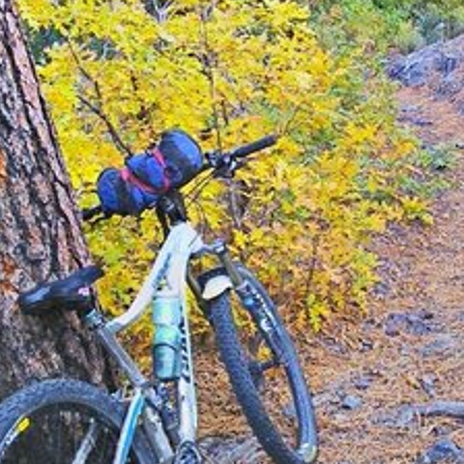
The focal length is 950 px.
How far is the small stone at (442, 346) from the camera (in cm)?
427.0
